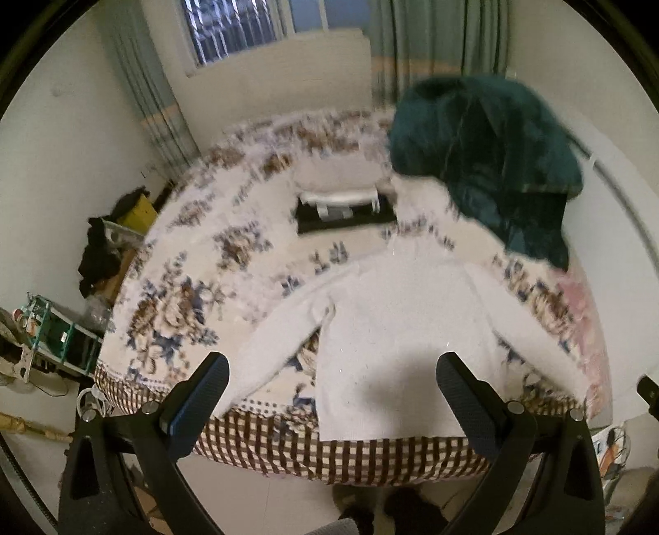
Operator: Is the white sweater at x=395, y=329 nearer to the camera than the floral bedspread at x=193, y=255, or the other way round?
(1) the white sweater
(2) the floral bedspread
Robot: 1
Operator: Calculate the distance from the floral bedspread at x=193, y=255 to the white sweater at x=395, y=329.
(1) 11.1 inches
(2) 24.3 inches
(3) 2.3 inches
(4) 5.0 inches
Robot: 2
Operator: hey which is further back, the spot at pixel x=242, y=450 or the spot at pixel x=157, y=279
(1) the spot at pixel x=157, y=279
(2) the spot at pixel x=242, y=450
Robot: 1
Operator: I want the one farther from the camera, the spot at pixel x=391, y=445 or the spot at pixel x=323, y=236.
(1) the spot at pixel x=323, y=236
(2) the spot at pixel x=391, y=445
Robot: 1
